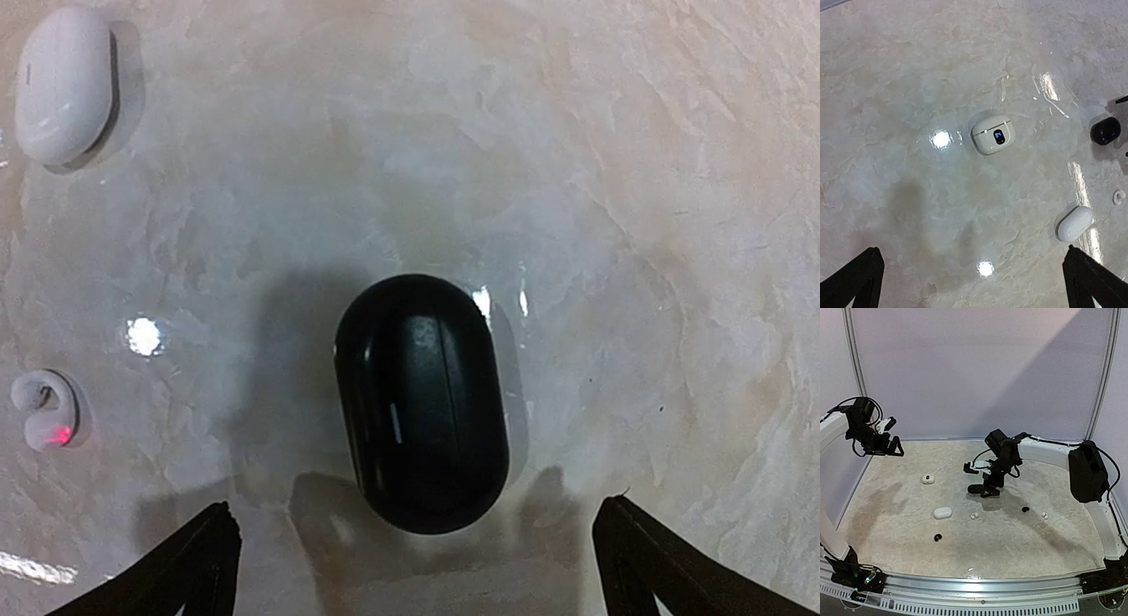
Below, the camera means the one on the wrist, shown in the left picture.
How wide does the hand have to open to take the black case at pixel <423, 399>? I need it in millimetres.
Around 39mm.
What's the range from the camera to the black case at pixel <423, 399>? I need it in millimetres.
Around 97mm.
